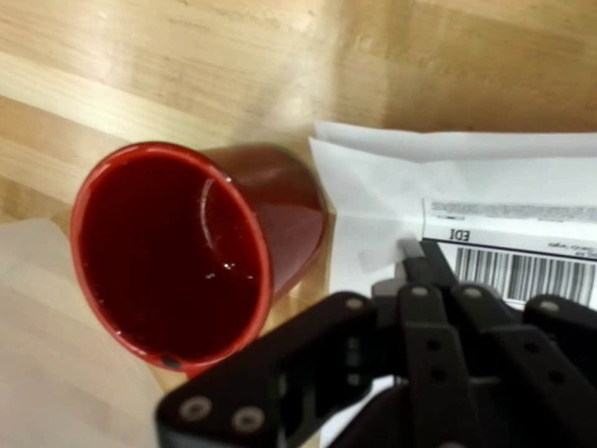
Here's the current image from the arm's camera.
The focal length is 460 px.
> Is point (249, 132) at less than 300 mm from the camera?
Yes
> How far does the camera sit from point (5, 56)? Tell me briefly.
Point (5, 56) is at a depth of 291 mm.
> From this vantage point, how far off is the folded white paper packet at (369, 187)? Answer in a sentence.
The scene depth at the folded white paper packet at (369, 187) is 218 mm.
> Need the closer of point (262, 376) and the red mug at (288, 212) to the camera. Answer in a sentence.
Of point (262, 376) and the red mug at (288, 212), nearest the camera position is point (262, 376).
